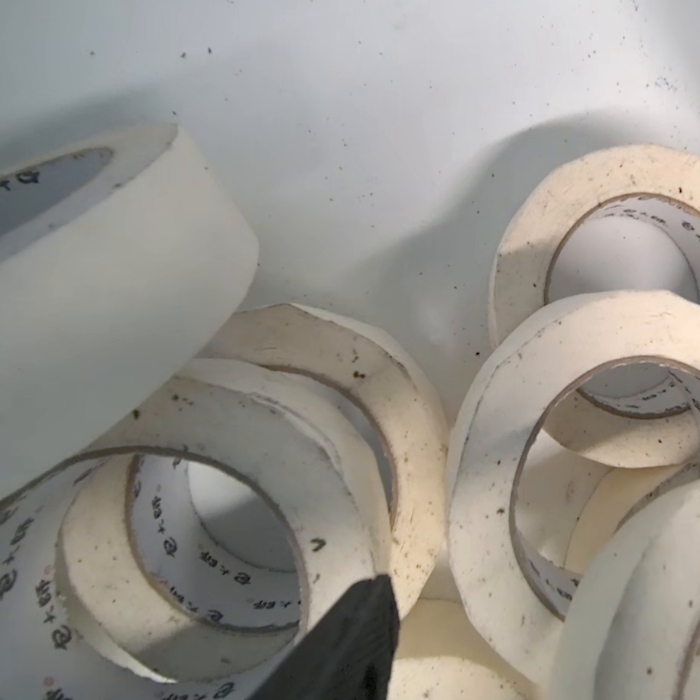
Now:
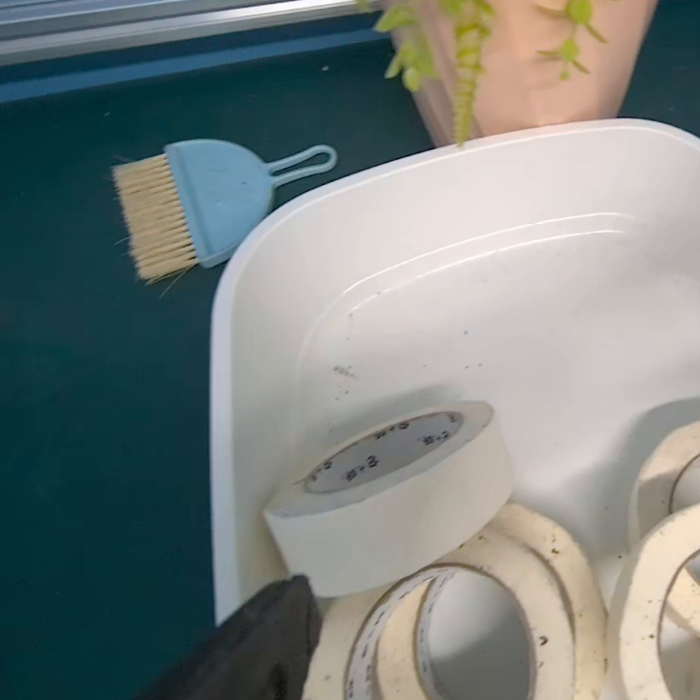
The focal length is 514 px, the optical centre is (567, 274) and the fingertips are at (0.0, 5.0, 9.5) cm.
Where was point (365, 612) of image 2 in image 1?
out of view
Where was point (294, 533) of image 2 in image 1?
out of view
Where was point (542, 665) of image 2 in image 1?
[319, 580]
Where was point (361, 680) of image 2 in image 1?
[23, 613]
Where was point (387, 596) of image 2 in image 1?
out of view
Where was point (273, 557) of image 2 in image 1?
out of view
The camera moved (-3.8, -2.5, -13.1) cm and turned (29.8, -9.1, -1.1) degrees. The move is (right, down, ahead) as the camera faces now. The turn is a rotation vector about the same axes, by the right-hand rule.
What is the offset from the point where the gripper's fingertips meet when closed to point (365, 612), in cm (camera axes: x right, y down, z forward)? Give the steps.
In image 1: out of view, so can't triangulate
Estimated depth ≈ 22.2 cm
Right of the camera ≈ -8.7 cm
Down from the camera ≈ 13.6 cm
Offset = (right, down, depth) - fingertips = (-8.7, 13.6, 22.2) - (0.0, 5.0, 9.5) = (-8.7, 8.6, 12.7) cm
Would the fingertips close on that exact spot? no
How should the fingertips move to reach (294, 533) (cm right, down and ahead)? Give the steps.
In image 1: out of view, so can't triangulate
Estimated depth ≈ 21.4 cm
Right of the camera ≈ -11.4 cm
Down from the camera ≈ 10.1 cm
Offset = (right, down, depth) - fingertips = (-11.4, 10.1, 21.4) - (0.0, 5.0, 9.5) = (-11.4, 5.1, 11.9) cm
Would the fingertips close on that exact spot? no
